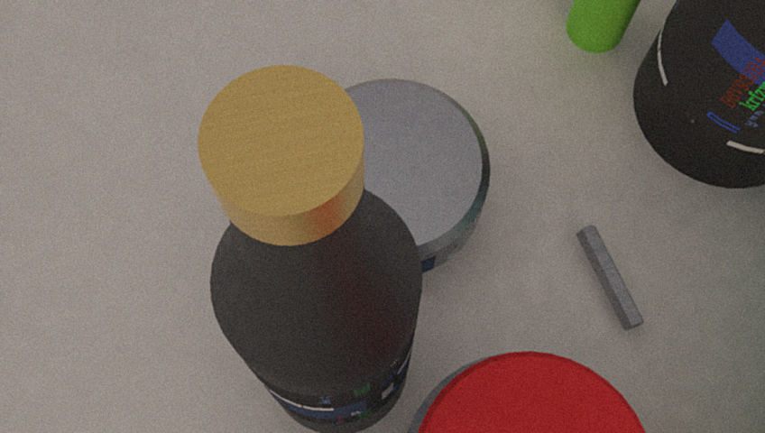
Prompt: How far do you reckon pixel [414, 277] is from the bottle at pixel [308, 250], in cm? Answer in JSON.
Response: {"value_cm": 6.8}

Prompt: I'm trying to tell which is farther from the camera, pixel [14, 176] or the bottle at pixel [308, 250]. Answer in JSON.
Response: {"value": "pixel [14, 176]"}

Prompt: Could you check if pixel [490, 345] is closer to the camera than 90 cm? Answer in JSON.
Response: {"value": true}

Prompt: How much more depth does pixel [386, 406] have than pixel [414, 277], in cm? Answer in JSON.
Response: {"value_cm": 10.2}

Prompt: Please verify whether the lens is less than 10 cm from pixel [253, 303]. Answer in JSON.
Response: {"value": false}

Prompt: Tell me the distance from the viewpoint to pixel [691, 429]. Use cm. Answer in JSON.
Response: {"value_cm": 36.5}

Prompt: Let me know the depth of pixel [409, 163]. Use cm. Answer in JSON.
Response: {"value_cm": 36.8}

